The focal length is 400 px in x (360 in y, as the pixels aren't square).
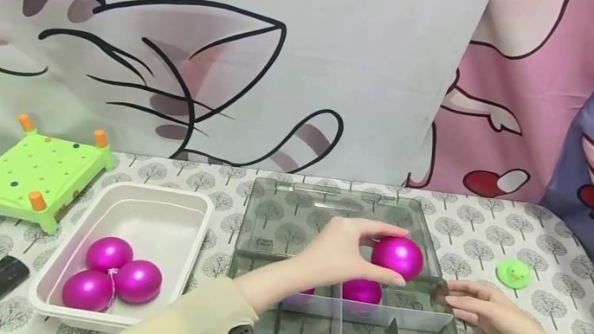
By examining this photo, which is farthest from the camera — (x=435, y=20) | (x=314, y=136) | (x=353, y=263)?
(x=314, y=136)

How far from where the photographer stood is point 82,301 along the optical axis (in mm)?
472

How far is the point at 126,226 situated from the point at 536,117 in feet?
2.211

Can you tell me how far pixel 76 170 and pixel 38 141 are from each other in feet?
0.355

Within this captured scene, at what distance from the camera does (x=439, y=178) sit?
76.3cm

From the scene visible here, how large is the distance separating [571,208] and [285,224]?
1.672ft

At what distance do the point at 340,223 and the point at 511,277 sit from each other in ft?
1.142

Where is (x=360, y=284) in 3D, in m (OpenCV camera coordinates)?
(0.085, 0.177, 0.540)

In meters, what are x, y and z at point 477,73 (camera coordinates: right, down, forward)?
(0.279, -0.159, 0.629)

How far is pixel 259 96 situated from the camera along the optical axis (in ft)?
2.137

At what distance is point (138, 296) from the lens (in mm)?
496

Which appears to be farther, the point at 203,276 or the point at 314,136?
the point at 314,136

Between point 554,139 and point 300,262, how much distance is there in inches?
20.24

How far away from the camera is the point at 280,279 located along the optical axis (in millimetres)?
387

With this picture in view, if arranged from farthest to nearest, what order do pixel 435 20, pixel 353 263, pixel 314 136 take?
pixel 314 136
pixel 435 20
pixel 353 263

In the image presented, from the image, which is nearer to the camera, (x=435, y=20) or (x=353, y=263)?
(x=353, y=263)

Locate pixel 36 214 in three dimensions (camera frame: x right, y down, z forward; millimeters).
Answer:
(-364, 74, 559)

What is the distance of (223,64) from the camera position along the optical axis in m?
0.617

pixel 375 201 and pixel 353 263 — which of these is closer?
pixel 353 263

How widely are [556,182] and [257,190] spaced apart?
0.518 meters

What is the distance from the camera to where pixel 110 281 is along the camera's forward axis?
0.496 meters

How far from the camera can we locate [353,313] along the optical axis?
1.679 ft

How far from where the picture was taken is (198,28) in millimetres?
572
